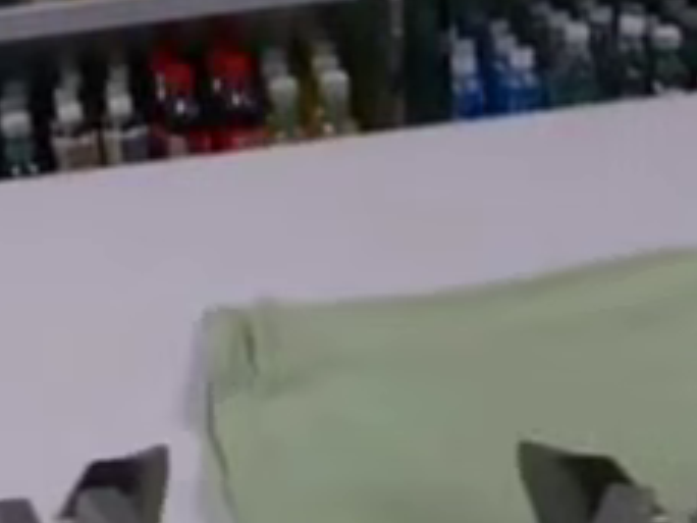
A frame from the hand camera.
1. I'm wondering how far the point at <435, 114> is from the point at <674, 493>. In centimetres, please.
Approximately 99.1 centimetres.
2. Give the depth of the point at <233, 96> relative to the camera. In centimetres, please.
I'd say 134.5 centimetres.
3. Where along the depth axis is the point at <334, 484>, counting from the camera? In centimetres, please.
That's 37.8 centimetres.
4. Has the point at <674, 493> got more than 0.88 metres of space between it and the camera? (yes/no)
No.
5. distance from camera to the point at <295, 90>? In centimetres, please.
It's roughly 137.0 centimetres from the lens.
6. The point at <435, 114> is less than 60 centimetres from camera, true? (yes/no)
No.
